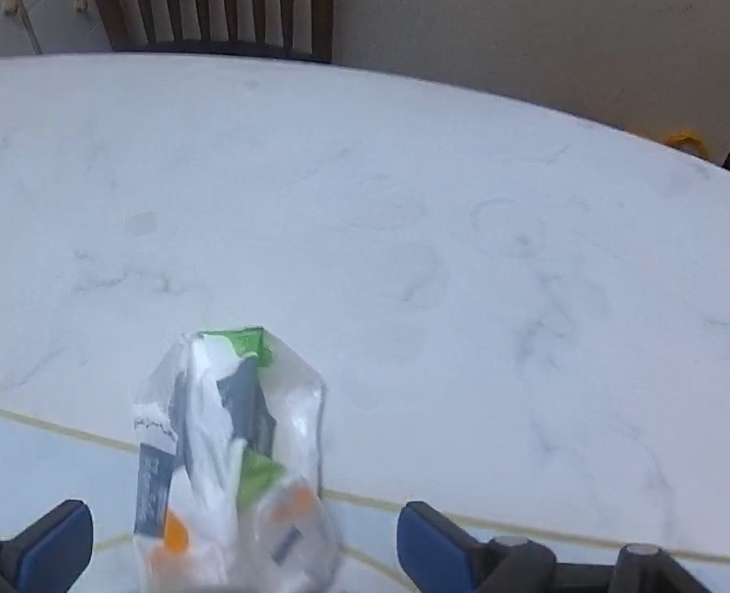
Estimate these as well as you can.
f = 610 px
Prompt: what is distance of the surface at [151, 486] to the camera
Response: About 215 mm.

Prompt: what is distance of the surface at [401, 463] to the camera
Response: About 256 mm.

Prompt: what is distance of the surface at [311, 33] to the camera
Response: About 966 mm.

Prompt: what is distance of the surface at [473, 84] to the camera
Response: About 1122 mm.

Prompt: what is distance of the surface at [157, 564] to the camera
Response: About 172 mm.

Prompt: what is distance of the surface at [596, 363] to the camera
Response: About 292 mm.

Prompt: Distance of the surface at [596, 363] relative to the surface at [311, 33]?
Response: About 850 mm.

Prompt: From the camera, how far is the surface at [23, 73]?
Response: About 427 mm.

